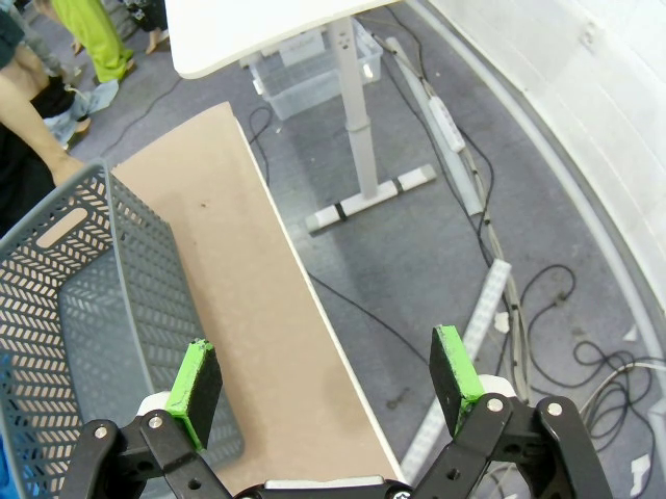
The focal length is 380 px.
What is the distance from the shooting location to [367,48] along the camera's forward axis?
144.3 cm

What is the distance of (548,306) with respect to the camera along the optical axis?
3.758 feet

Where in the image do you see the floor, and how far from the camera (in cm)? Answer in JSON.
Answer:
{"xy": [541, 301], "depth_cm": 115.5}

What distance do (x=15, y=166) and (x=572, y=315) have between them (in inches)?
63.53

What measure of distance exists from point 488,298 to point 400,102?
0.89 metres

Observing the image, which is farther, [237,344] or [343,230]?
[343,230]

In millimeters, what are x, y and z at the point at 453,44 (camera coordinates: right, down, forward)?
(585, -1042, 1552)

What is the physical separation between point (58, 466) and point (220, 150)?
409mm

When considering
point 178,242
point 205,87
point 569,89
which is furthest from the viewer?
point 205,87

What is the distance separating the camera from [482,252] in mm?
1246

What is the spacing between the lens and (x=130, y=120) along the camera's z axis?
1.74 m

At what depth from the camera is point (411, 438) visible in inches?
43.54

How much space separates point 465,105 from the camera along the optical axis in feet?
4.71

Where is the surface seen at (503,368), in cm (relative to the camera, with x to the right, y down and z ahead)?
(55.8, 35.6, 111.1)

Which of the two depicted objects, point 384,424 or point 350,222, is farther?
point 350,222

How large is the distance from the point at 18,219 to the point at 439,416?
1.25m

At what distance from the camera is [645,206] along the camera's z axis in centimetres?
91.1

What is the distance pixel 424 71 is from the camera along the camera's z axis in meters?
1.53
